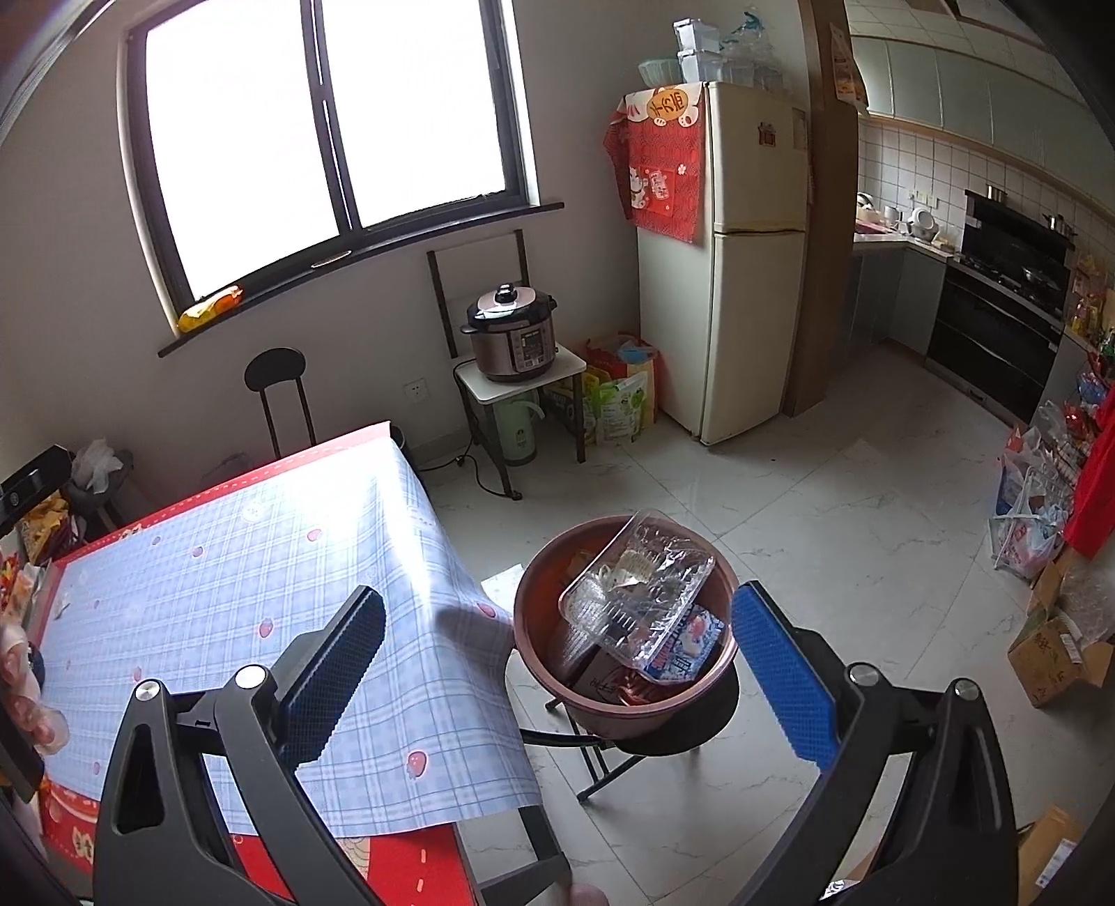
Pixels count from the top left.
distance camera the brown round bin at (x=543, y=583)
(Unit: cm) 51.1cm
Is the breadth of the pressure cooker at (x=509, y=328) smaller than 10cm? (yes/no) no
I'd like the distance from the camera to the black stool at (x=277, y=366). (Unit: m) 1.116m
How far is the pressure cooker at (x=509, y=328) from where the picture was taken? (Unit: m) 1.241m
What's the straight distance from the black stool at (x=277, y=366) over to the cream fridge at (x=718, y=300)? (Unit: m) 1.432m
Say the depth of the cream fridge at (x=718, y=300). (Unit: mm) 1268mm
